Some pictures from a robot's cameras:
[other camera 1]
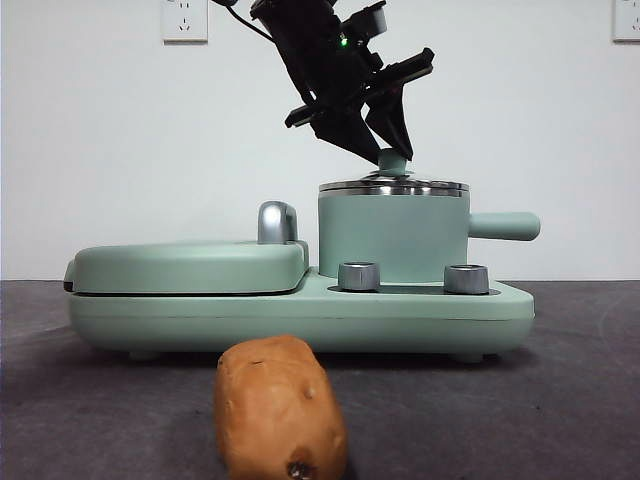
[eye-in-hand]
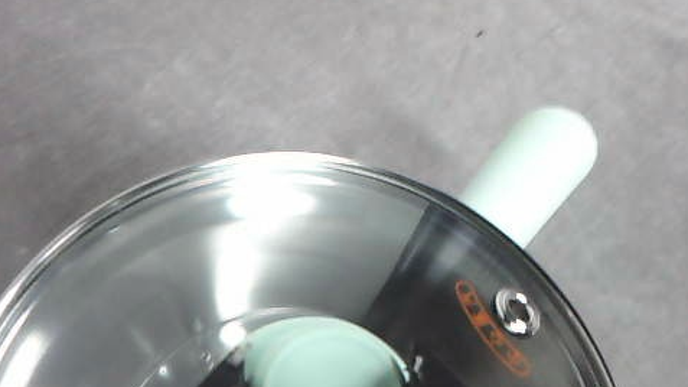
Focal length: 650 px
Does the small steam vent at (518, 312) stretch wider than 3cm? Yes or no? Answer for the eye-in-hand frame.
no
